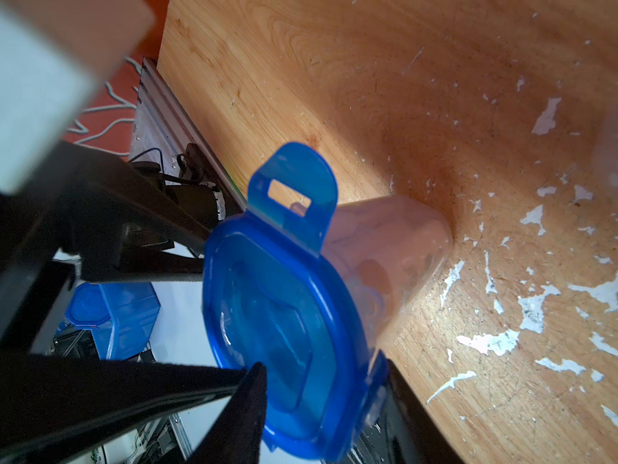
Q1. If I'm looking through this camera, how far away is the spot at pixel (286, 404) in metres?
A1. 0.094 m.

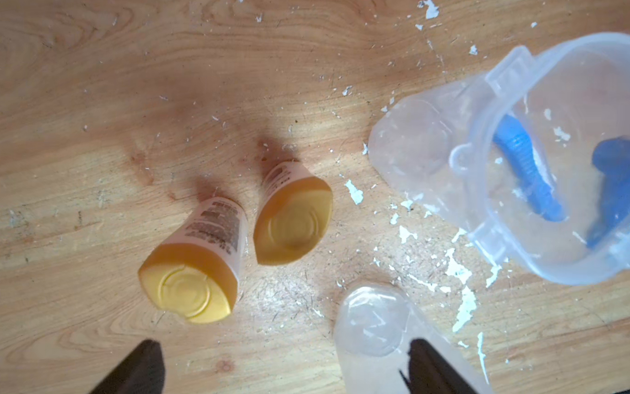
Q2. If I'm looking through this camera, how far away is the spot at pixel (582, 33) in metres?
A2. 0.258 m.

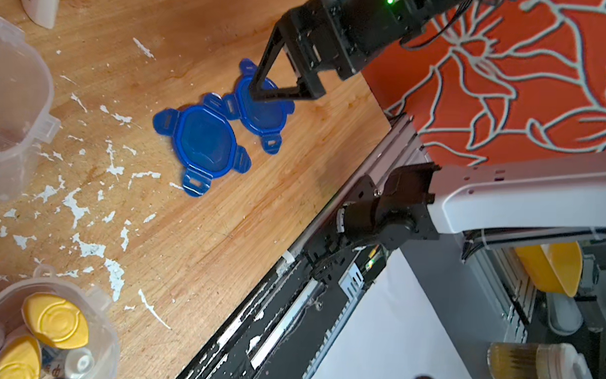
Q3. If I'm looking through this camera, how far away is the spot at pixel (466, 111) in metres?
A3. 0.691 m.

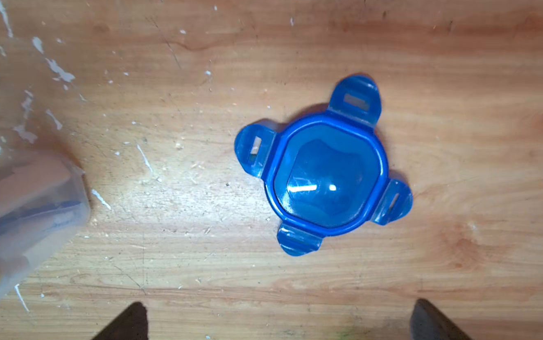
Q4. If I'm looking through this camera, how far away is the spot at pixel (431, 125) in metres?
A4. 0.179 m.

